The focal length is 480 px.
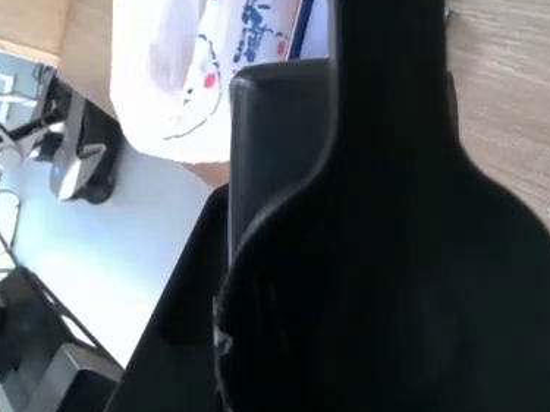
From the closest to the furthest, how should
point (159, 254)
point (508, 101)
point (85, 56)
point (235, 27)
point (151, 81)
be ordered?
point (508, 101), point (235, 27), point (151, 81), point (85, 56), point (159, 254)

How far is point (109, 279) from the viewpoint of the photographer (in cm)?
207.9

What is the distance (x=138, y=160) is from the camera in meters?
2.009

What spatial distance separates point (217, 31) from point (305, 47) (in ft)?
0.246

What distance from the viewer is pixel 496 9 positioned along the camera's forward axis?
331mm

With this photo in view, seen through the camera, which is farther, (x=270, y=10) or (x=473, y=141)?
(x=270, y=10)

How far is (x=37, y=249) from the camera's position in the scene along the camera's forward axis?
266.0 centimetres

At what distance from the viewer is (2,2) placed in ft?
2.569

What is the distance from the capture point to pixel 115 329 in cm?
200.5

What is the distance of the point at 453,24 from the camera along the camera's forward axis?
0.350 metres

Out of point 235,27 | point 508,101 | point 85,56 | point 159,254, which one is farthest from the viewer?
point 159,254

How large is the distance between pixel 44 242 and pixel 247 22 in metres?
2.540

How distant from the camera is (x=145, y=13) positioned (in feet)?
1.753

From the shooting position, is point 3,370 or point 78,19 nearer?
point 3,370

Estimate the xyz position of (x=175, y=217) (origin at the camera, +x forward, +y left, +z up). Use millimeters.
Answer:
(1784, 372, -45)

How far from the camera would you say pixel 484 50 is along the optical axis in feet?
1.092

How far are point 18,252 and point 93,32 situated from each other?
252.0 cm

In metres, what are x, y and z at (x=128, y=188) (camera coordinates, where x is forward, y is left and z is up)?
(2.044, 0.627, 0.074)

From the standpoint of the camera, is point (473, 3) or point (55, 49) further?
point (55, 49)

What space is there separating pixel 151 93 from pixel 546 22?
38.9cm

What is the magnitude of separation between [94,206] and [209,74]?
200.2 centimetres

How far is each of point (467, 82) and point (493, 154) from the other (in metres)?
0.057

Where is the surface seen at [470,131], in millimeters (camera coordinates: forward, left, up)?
(334, -136, 52)
